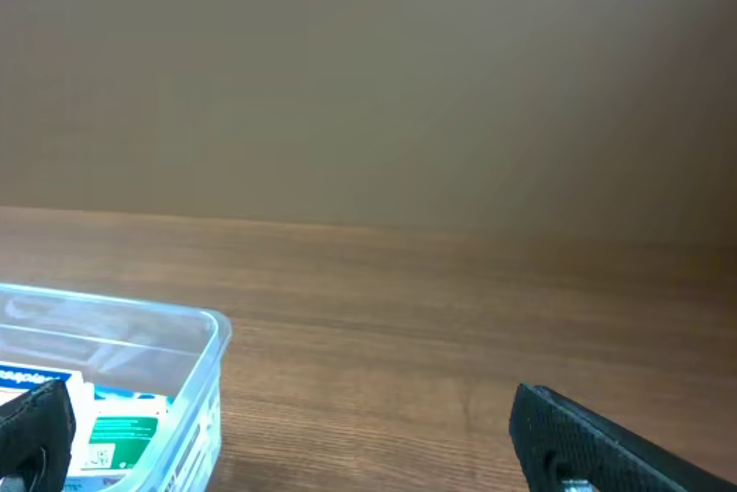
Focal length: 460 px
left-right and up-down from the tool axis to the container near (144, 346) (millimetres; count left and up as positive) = 107, -121
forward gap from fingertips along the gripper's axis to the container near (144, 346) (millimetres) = 172
